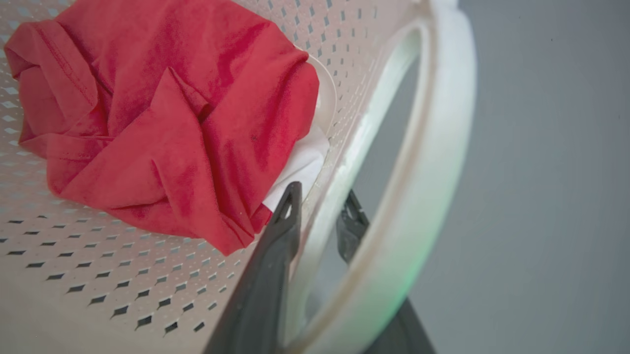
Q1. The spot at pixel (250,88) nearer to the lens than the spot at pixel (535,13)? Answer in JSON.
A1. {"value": true}

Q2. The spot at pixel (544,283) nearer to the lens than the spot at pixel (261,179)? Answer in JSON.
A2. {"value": false}

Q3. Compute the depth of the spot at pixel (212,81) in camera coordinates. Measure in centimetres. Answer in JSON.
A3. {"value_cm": 21.9}

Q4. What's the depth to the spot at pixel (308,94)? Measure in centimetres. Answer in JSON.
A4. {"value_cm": 22.3}

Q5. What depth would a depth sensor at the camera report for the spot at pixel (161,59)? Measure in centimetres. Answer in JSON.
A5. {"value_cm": 20.6}

